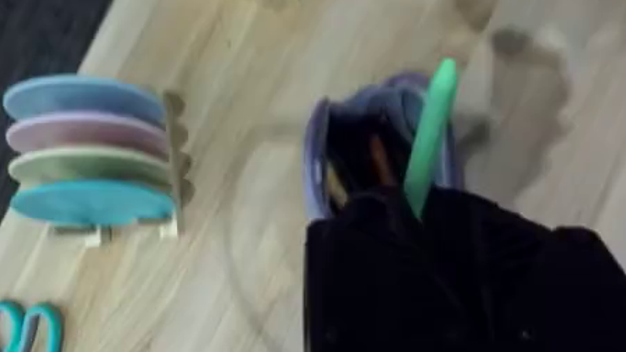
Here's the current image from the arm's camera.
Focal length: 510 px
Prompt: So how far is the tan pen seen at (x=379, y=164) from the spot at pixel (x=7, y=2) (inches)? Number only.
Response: 60.0

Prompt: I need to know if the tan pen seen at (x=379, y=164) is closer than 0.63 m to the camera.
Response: Yes

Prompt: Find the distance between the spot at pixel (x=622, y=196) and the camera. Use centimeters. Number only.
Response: 39.4

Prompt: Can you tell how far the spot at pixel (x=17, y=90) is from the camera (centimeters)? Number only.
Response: 33.6

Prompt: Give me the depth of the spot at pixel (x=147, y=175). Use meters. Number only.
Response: 0.354

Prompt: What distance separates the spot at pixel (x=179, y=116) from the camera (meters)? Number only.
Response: 0.443

